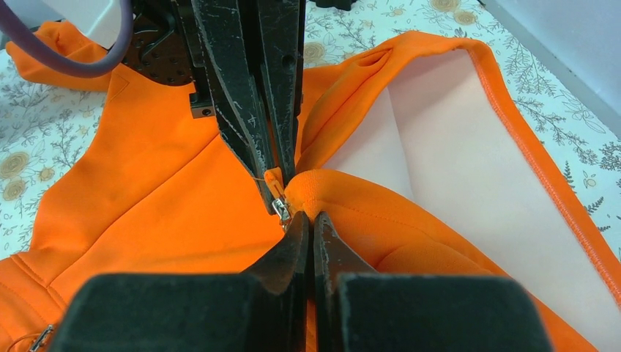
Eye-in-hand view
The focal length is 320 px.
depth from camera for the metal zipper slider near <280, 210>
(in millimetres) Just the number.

175

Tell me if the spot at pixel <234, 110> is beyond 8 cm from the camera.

yes

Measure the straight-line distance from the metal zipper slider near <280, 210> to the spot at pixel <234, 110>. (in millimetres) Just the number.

59

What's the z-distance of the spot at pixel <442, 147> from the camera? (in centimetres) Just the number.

33.1

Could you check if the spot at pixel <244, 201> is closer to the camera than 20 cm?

no

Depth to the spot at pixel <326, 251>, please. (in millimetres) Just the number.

95

